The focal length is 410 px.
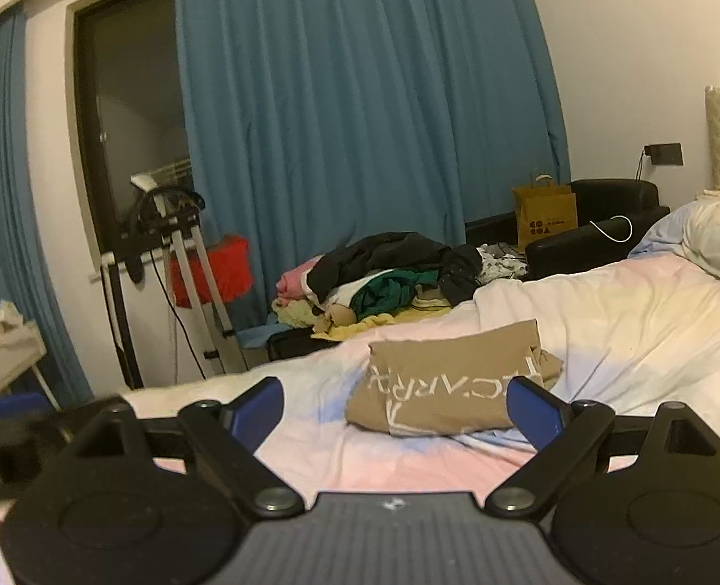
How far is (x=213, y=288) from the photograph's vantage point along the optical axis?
131.1 cm

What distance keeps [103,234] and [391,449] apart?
6.024 feet

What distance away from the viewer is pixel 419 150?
5.146 ft

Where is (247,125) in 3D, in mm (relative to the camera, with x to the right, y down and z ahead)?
(-474, -678, 1521)

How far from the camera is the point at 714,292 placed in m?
0.516

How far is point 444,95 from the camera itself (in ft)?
4.988

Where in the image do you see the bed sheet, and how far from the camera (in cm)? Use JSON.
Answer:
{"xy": [662, 319], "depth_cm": 49.9}

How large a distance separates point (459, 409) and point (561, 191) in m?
1.396

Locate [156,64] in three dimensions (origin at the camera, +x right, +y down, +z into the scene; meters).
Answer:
(-1.015, -1.090, 1.553)

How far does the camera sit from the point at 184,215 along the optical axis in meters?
1.196

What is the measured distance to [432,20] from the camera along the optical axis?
4.763ft

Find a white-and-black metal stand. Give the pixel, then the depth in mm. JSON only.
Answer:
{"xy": [182, 264], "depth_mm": 1140}

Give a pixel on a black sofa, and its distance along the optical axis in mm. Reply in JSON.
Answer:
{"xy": [602, 226], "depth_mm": 1104}

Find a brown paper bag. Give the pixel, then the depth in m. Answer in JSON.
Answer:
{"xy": [545, 215], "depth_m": 1.456}

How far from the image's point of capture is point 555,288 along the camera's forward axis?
696 mm

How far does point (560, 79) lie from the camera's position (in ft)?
4.836

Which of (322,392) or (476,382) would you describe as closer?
(476,382)

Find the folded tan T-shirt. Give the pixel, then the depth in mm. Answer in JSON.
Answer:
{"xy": [452, 384], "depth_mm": 476}

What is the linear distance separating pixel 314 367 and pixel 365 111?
1210 millimetres

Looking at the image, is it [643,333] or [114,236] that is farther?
[114,236]

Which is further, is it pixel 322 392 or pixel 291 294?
pixel 291 294

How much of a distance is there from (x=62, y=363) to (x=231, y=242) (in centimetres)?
118.3
